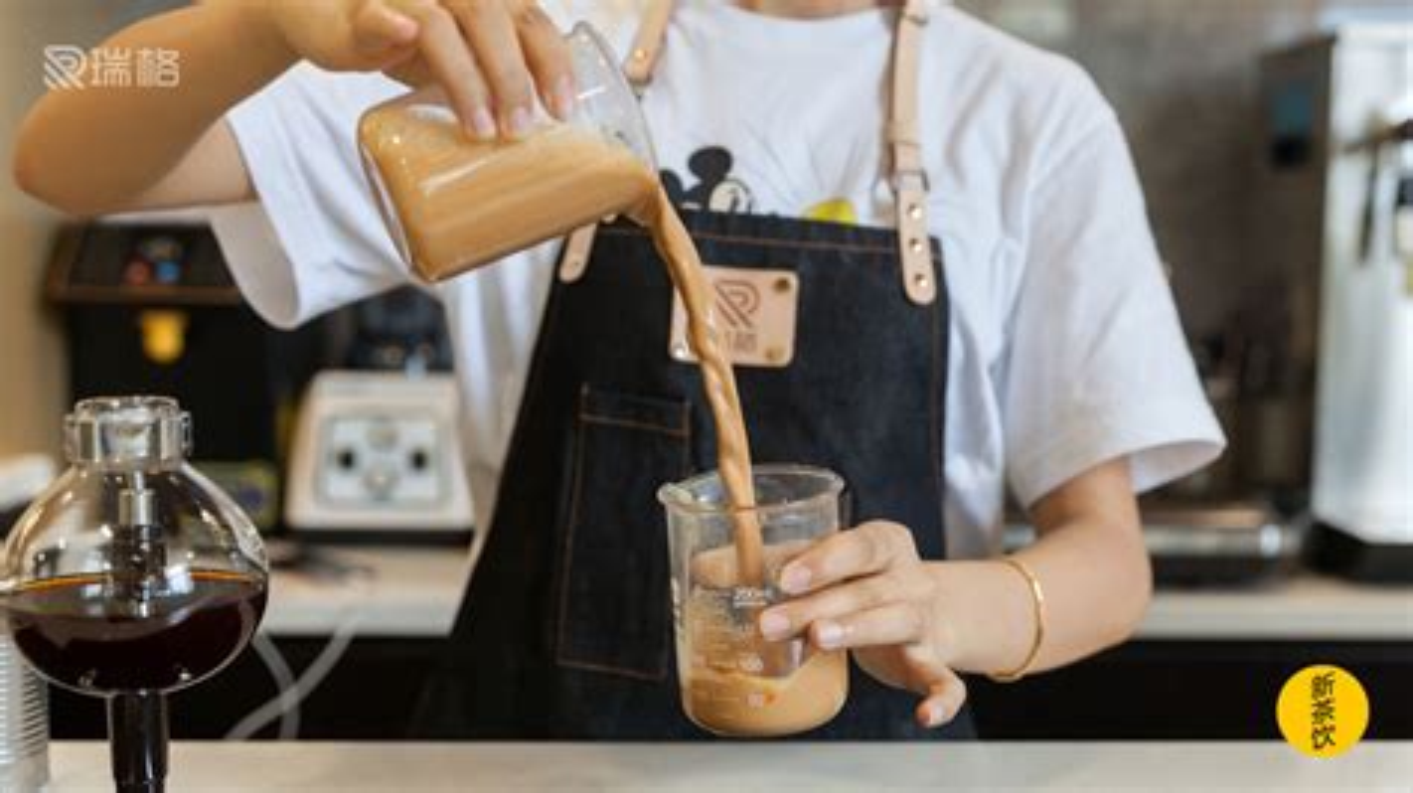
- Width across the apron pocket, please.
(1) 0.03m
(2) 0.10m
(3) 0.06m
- (3) 0.06m
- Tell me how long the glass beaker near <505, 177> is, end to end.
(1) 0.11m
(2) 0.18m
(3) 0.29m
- (1) 0.11m
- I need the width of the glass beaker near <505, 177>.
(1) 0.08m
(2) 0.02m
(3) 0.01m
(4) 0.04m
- (1) 0.08m
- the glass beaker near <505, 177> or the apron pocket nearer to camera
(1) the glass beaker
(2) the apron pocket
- (1) the glass beaker
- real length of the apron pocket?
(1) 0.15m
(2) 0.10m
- (1) 0.15m
